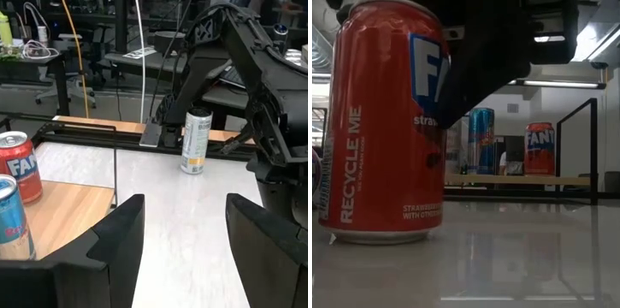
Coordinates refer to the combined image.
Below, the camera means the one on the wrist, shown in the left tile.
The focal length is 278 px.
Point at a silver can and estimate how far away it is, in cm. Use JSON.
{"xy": [196, 140], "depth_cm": 61.5}
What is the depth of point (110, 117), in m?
2.649
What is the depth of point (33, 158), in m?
0.451
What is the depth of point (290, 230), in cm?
7.3
